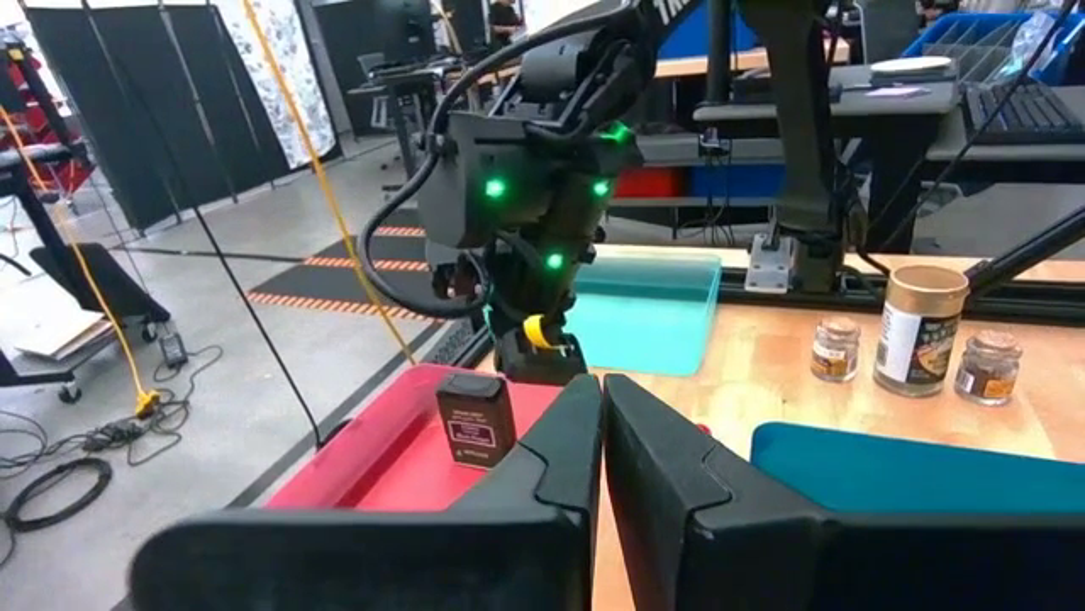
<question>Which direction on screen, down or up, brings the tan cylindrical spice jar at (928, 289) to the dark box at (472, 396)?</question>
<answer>down</answer>
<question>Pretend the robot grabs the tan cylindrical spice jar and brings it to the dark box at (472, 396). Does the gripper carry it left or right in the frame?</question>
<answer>left</answer>
